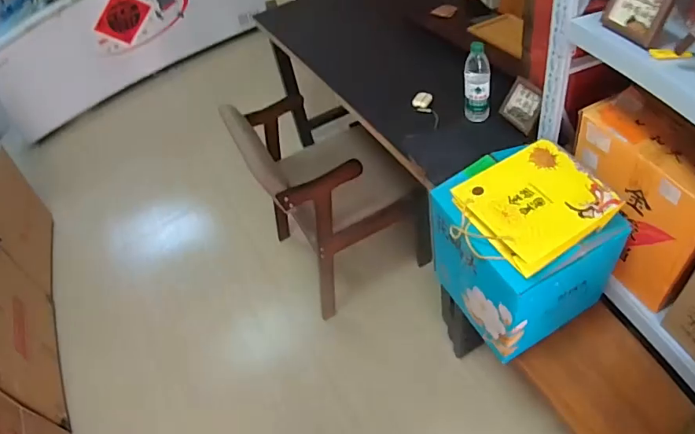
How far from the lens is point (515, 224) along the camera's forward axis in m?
0.874

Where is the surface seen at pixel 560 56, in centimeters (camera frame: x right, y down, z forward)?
(43.1, -34.8, 90.1)

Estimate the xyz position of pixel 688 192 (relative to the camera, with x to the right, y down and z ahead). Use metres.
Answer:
(0.643, -0.065, 0.753)

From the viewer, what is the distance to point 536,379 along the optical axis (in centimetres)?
109.2

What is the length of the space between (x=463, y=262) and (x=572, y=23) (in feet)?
1.851

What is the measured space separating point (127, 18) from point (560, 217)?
306.6 cm

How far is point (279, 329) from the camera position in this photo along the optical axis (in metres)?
1.730

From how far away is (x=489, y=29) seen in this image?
1.455 m

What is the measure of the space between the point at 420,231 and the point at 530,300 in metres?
0.899

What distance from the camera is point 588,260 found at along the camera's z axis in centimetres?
90.1

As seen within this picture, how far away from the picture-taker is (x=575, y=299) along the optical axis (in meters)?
0.987

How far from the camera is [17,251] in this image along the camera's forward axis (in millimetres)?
1775

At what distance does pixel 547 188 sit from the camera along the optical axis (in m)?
0.907

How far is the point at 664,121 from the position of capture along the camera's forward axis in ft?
2.928

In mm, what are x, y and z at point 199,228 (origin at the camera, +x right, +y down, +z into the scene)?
(-715, 42, 2251)
